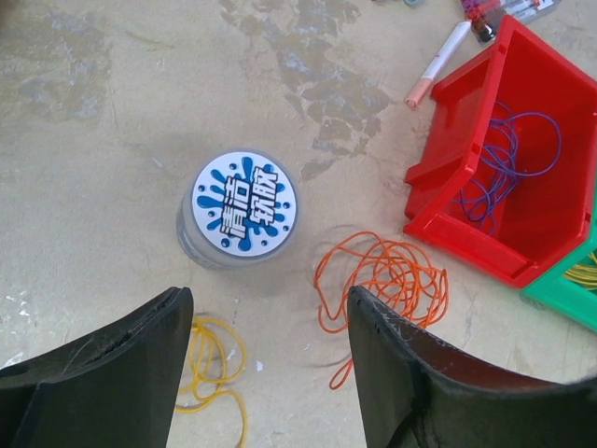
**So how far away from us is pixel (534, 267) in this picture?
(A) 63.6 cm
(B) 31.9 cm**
(B)

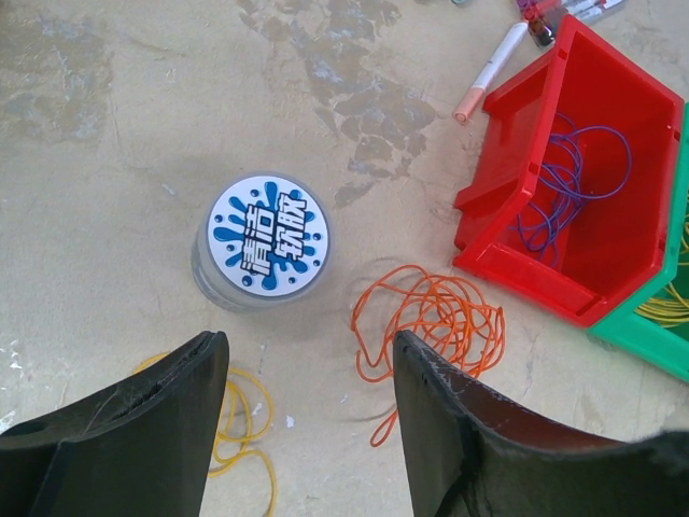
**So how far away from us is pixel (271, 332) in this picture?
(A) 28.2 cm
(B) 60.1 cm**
(A)

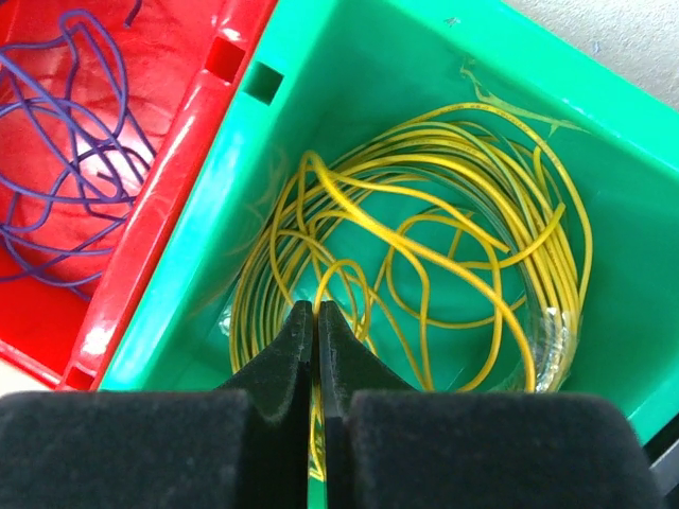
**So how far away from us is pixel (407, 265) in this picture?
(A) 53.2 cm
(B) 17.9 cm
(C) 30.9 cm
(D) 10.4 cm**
(B)

